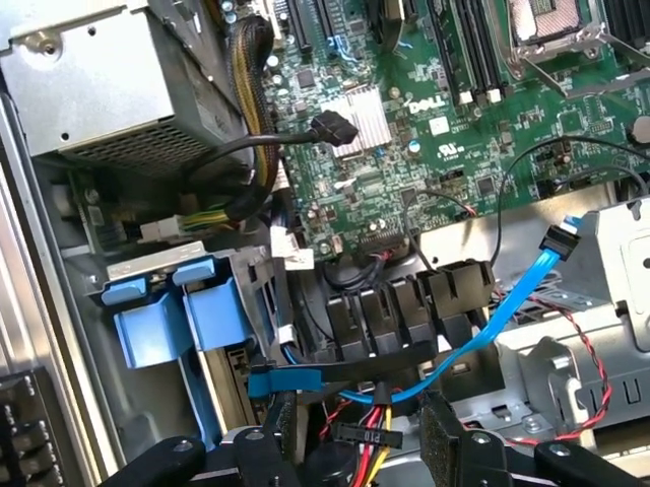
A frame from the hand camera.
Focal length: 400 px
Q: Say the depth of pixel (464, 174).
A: 305 mm
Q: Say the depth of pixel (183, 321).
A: 188 mm
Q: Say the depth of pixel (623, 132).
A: 301 mm
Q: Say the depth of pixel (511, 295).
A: 191 mm
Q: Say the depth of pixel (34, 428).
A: 316 mm
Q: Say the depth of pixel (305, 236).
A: 311 mm
